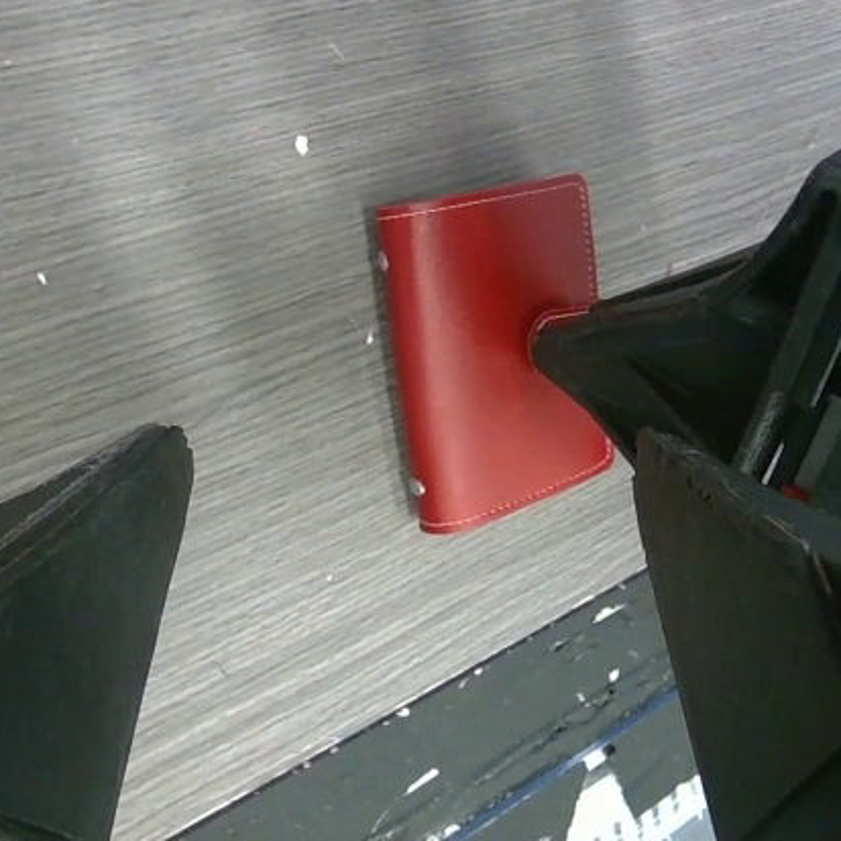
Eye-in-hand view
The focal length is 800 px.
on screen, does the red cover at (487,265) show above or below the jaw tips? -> above
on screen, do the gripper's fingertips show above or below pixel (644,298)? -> below
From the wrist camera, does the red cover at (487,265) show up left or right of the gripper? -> right
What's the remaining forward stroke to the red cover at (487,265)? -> 9.8 cm
